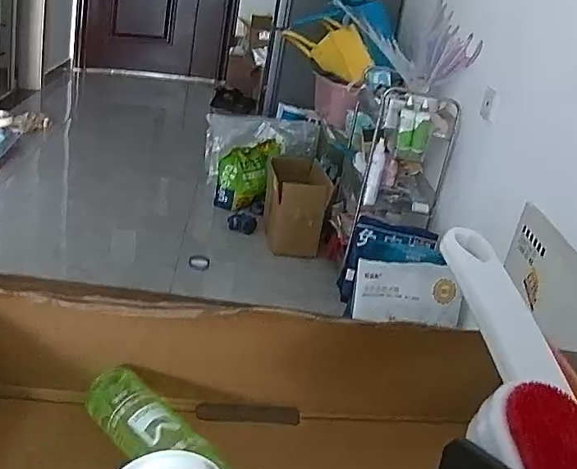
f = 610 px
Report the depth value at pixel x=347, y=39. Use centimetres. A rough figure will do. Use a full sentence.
Pixel x=347, y=39 is at a depth of 241 centimetres.
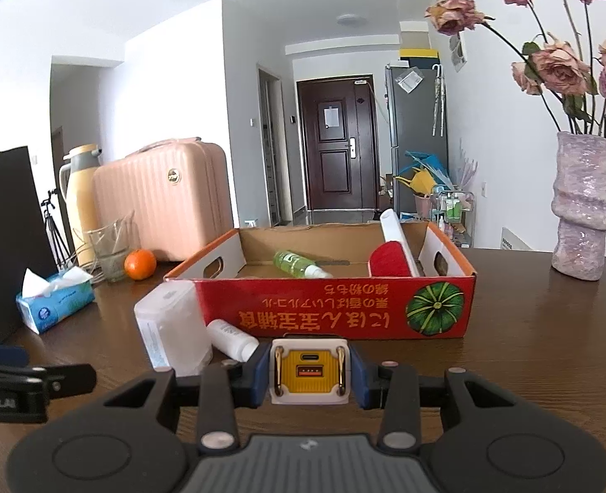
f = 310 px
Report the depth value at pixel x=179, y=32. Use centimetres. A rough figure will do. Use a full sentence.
Pixel x=179, y=32 is at a depth of 249 centimetres.
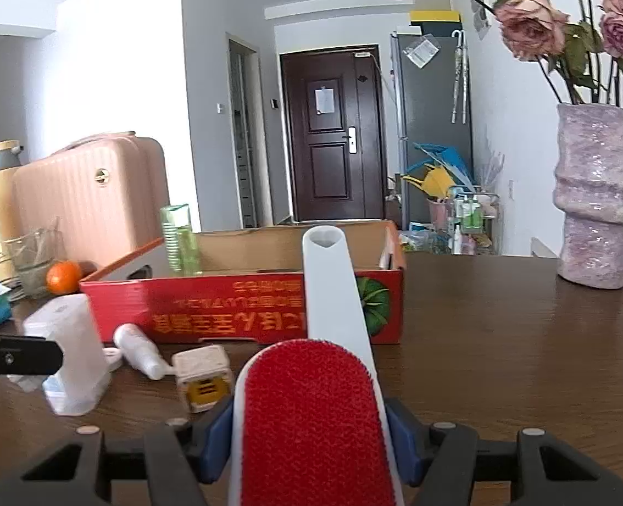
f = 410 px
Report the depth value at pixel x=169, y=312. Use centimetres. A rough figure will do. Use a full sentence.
Pixel x=169, y=312 is at a depth of 38 centimetres.
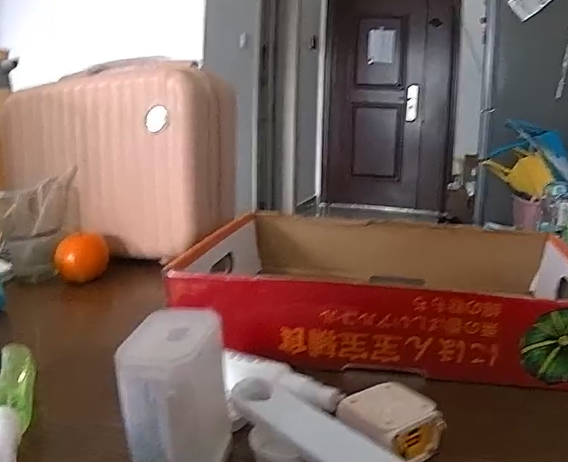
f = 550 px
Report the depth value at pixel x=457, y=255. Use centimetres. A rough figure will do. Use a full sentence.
Pixel x=457, y=255 is at a depth of 57 centimetres.
